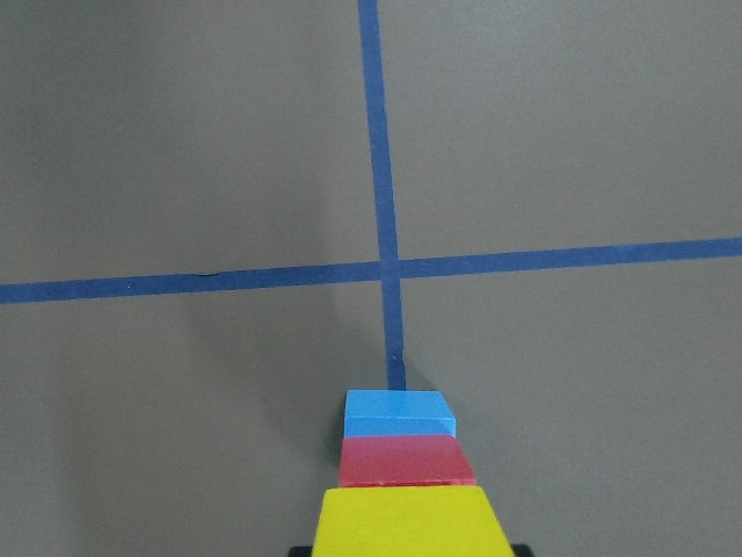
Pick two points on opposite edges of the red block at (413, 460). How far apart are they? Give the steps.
Actual size ≈ 4.9 cm
Endpoints: (340, 462), (466, 459)
Size in the image = √((466 - 340)² + (462 - 459)²) = 126 px
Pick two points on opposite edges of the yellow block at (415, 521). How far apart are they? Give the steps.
Actual size ≈ 5.0 cm
Endpoints: (319, 521), (496, 521)
Size in the image = 496 - 319 = 177 px
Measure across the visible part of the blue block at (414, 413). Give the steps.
Actual size ≈ 4.9 cm
Endpoints: (346, 413), (452, 413)
Size in the image = 452 - 346 = 106 px
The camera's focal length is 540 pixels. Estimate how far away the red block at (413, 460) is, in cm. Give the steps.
Distance from the camera = focal length × actual size / size in the image = 540 × 4.9 / 126 = 21.0 cm
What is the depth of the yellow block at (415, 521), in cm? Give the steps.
Distance from the camera = focal length × actual size / size in the image = 540 × 5.0 / 177 = 15.3 cm
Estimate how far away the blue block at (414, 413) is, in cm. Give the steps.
Distance from the camera = focal length × actual size / size in the image = 540 × 4.9 / 106 = 25.0 cm
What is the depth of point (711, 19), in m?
0.285
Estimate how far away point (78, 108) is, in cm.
28.0
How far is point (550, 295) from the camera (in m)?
0.290
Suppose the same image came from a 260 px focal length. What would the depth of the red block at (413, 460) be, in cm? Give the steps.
Distance from the camera = focal length × actual size / size in the image = 260 × 4.9 / 126 = 10.1 cm
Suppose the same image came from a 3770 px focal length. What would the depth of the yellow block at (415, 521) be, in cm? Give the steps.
Distance from the camera = focal length × actual size / size in the image = 3770 × 5.0 / 177 = 106.5 cm
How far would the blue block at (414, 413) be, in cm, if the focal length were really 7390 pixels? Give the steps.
Distance from the camera = focal length × actual size / size in the image = 7390 × 4.9 / 106 = 341.6 cm
